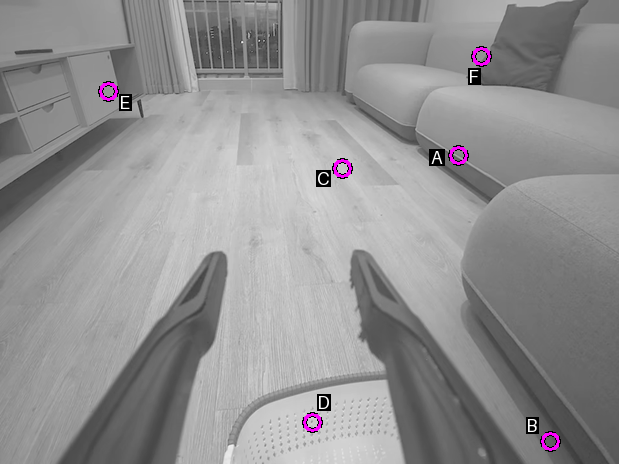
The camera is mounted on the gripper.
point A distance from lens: 1.42m.
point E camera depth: 1.66m.
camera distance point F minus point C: 0.46m.
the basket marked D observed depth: 0.47m.
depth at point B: 0.53m.
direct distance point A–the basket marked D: 1.31m.
